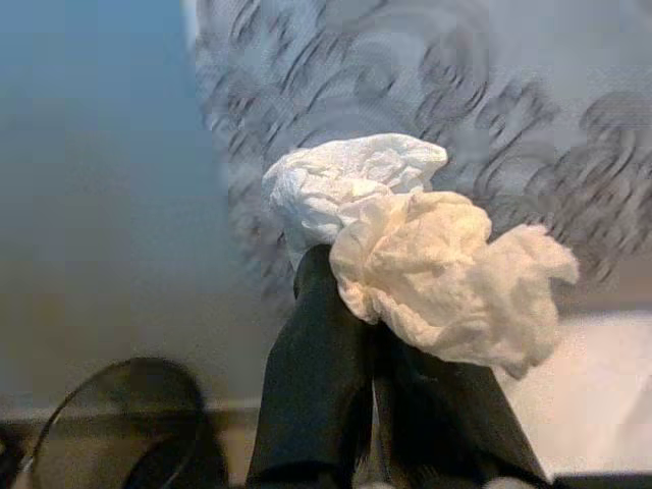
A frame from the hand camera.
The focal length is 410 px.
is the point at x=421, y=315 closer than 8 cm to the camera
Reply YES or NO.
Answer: YES
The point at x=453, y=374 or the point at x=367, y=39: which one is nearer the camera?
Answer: the point at x=453, y=374
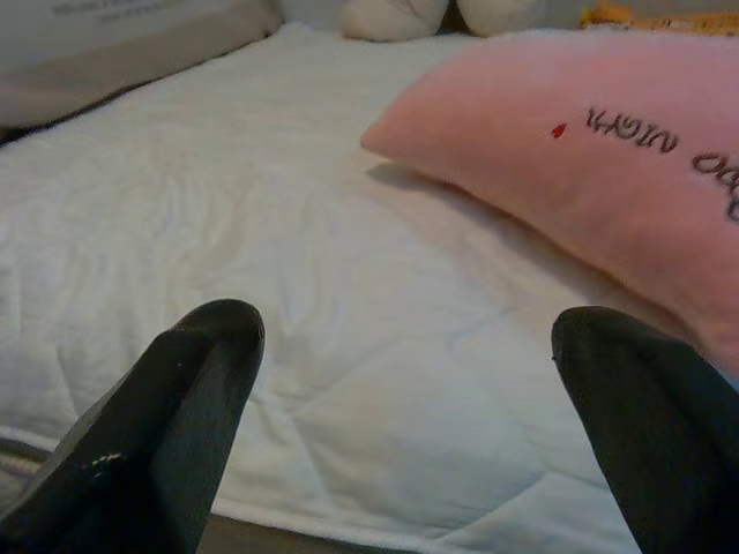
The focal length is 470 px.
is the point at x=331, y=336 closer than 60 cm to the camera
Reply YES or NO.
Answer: YES
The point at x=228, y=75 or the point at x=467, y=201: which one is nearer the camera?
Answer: the point at x=467, y=201
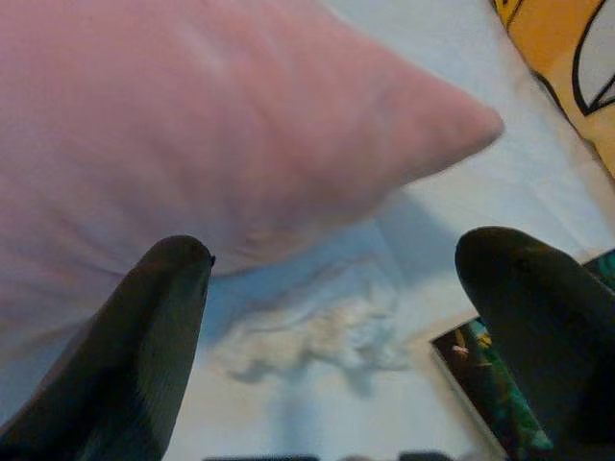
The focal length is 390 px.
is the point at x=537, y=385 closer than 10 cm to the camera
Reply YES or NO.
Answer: YES
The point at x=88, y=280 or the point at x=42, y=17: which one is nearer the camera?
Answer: the point at x=42, y=17
